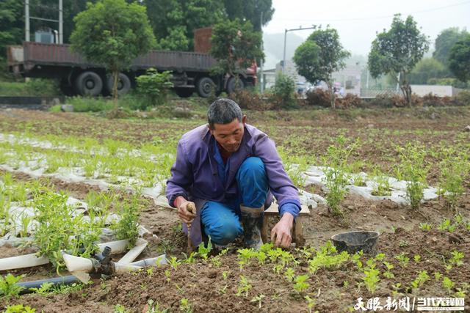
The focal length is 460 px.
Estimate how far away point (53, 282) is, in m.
2.43
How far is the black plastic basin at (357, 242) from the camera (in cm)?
283.2
